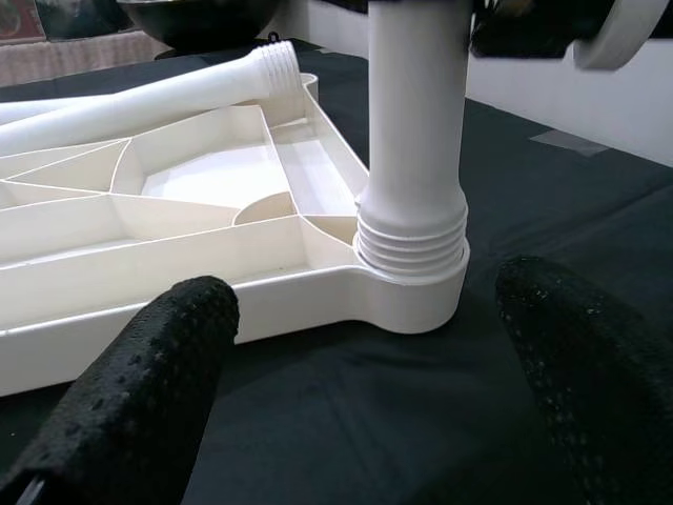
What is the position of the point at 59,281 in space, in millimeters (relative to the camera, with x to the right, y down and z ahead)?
(-137, 18, 216)

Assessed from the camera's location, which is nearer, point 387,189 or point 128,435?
point 128,435

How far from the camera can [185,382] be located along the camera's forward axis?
0.072 metres

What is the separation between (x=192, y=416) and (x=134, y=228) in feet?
0.787

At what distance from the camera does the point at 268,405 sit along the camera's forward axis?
18.2 cm

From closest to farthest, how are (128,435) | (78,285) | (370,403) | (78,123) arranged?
1. (128,435)
2. (370,403)
3. (78,285)
4. (78,123)

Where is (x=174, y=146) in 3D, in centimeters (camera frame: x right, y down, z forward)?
(-14.2, -8.9, 38.6)

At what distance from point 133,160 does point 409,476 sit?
1.042ft

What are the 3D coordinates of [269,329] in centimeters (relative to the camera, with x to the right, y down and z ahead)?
(-3.1, 4.1, 21.0)

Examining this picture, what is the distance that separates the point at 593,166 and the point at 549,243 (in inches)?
5.60

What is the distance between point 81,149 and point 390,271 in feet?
0.965

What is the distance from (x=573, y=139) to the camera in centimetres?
40.8

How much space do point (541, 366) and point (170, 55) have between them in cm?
90.9

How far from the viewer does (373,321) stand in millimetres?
213

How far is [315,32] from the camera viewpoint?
0.824m

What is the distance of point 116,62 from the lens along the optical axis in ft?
3.028

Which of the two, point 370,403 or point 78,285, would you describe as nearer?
point 370,403

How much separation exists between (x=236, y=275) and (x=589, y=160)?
32.3cm

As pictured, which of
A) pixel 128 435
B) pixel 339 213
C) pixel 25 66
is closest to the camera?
pixel 128 435

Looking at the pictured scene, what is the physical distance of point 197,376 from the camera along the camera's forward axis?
7.7 centimetres

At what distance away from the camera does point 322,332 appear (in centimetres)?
21.3

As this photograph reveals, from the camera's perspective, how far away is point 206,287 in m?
0.089

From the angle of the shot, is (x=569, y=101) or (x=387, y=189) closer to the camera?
(x=387, y=189)
